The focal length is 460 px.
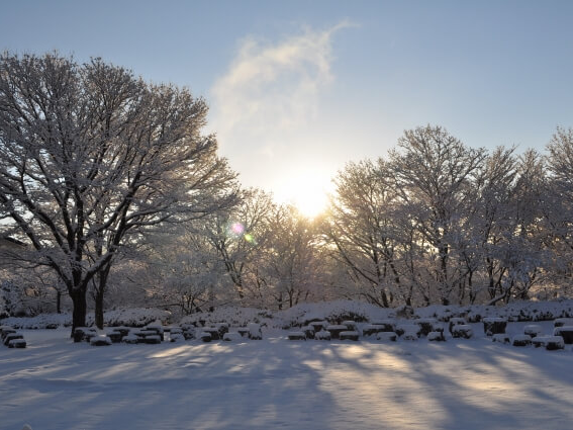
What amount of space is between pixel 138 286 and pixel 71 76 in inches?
687

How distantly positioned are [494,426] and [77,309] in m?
18.1

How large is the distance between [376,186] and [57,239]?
18.1 m

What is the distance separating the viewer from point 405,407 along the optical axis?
7.10 metres

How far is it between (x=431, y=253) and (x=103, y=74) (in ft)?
61.6

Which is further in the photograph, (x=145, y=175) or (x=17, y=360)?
(x=145, y=175)

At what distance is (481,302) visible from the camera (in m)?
31.3

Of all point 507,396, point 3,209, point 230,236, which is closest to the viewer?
point 507,396

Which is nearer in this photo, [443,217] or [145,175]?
[145,175]

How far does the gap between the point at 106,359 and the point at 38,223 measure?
11874 mm

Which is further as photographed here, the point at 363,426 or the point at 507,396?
the point at 507,396

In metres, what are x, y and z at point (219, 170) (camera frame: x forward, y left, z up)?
(21.63, 3.11, 2.07)

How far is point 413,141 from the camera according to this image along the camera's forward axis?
26.8 m

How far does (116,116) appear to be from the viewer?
1985 cm

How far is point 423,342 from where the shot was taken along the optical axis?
55.8 feet

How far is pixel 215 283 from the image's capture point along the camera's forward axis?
29363 millimetres

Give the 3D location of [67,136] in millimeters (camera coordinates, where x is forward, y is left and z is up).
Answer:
(18119, 8592, 3087)

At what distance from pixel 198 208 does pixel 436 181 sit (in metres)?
13.5

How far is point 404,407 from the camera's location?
23.3ft

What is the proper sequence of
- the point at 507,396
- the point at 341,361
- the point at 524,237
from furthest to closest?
the point at 524,237 → the point at 341,361 → the point at 507,396

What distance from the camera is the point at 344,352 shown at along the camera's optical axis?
14518 millimetres

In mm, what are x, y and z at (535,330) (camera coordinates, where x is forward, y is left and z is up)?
(15441, -8215, -3809)

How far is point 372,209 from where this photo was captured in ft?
93.6
